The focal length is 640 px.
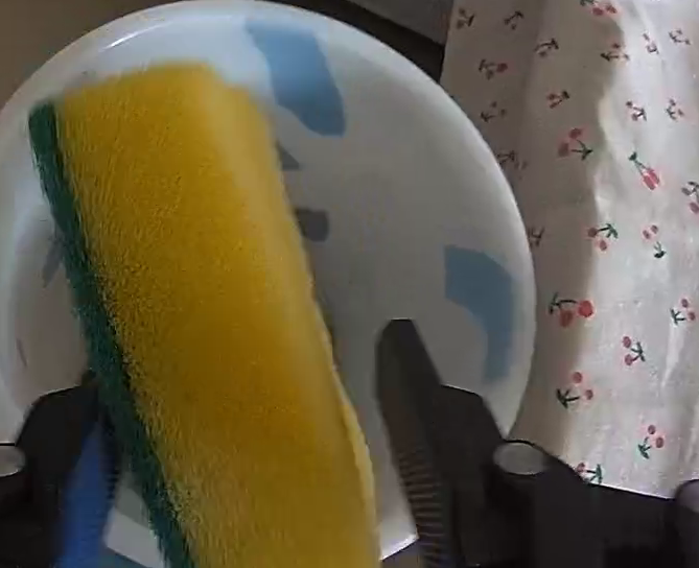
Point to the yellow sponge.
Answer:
(208, 325)

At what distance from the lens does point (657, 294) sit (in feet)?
0.727

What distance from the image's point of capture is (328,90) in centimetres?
23.1

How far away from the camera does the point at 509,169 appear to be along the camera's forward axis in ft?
0.901

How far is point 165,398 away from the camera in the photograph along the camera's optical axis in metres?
0.100

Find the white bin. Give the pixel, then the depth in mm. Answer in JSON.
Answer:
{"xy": [417, 222], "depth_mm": 258}

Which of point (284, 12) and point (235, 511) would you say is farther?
point (284, 12)

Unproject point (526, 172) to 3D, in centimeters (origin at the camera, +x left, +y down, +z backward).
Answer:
(-7.4, -4.4, -25.7)

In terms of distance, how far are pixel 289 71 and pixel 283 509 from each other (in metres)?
0.169

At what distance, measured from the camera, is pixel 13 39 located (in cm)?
46.8

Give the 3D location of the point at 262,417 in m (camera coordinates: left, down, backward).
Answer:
(0.014, 0.022, -0.102)

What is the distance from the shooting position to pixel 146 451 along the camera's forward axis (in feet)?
0.323

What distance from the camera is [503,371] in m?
0.205

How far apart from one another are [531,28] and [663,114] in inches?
4.01

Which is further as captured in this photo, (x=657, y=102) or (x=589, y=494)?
(x=657, y=102)

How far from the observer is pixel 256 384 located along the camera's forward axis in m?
0.103

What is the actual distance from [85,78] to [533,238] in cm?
16.9

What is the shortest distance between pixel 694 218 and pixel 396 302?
0.444 feet
